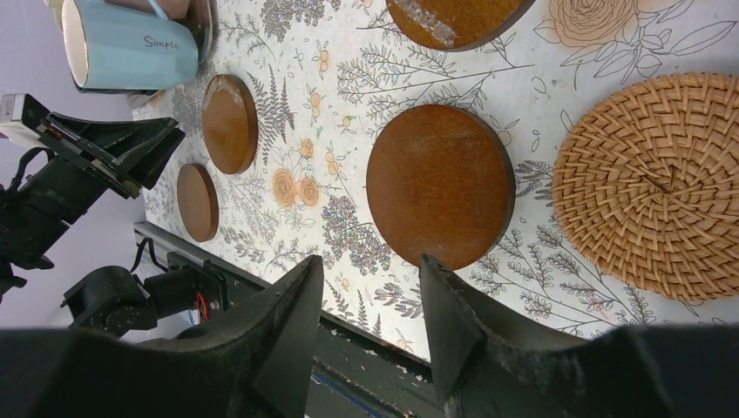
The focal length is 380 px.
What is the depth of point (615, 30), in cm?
17.3
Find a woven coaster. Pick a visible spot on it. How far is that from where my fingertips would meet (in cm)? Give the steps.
Where the fingertips would meet: pixel (371, 259), depth ≈ 14.9 cm
Woven coaster: pixel (645, 183), depth ≈ 16.9 cm
Ahead = object depth − fingertip depth = 16.9 − 14.9 = 2.0 cm
Right of the fingertips ≈ 12.4 cm
Down from the fingertips ≈ -3.2 cm
Distance = √(ahead² + right² + down²) = √(2.0² + 12.4² + (-3.2)²) = 13.0 cm
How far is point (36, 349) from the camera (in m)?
0.033
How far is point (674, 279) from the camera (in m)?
0.168
